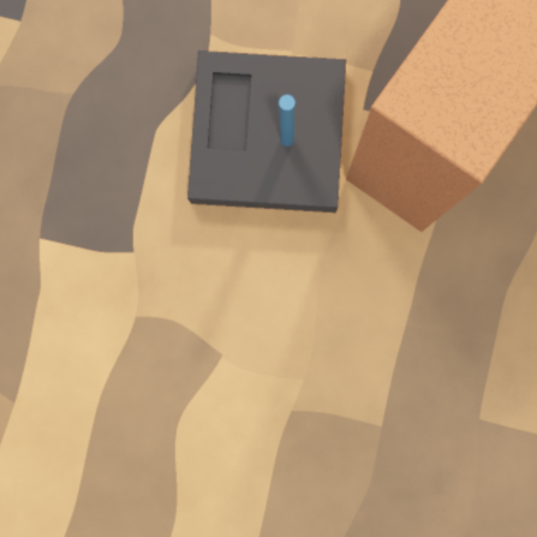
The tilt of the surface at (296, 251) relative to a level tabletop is 0 degrees.
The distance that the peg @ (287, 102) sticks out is 6.6 centimeters.
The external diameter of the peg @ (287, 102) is 0.8 centimeters.
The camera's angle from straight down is 6 degrees.
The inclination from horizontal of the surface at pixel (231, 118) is 0 degrees.
